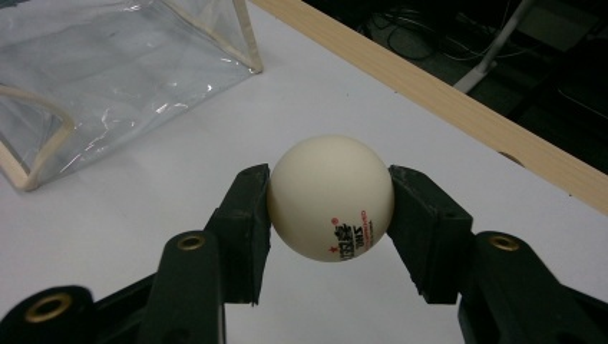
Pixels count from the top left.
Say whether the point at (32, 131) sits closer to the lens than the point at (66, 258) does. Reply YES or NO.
NO

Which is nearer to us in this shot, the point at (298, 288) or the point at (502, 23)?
point at (298, 288)

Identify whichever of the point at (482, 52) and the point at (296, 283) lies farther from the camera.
point at (482, 52)

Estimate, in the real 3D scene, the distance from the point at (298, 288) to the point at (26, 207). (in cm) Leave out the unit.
21.6

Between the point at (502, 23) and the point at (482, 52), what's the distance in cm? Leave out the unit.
14.5

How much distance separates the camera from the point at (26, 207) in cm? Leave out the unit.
23.6

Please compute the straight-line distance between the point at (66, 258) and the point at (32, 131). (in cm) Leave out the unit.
13.5

